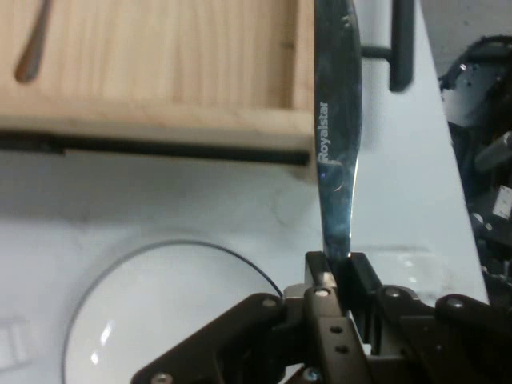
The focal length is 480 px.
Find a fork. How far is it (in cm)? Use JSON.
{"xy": [32, 48], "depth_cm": 43.2}
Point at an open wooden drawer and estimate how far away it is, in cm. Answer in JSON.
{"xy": [161, 120], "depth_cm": 29.7}
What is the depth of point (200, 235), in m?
0.392
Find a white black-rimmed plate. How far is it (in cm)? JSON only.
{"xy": [161, 320], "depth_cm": 37.7}
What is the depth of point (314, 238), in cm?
38.7
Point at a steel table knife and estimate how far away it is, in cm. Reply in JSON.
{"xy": [336, 136], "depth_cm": 17.2}
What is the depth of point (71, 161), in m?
0.411
